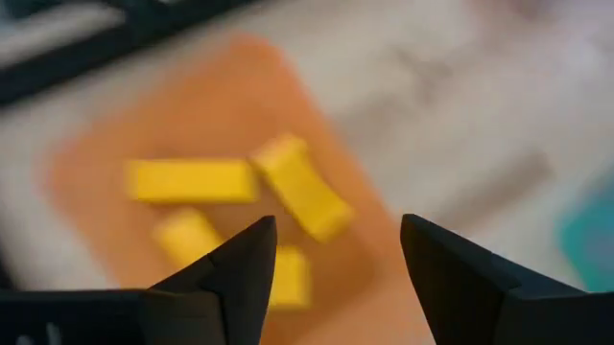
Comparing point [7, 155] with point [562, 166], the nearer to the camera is point [7, 155].
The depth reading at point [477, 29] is 10 inches.
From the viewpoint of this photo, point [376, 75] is 9 inches away.
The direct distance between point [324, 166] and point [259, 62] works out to 3 inches.
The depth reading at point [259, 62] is 9 inches.
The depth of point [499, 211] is 10 inches.
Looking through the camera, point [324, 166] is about 9 inches away.
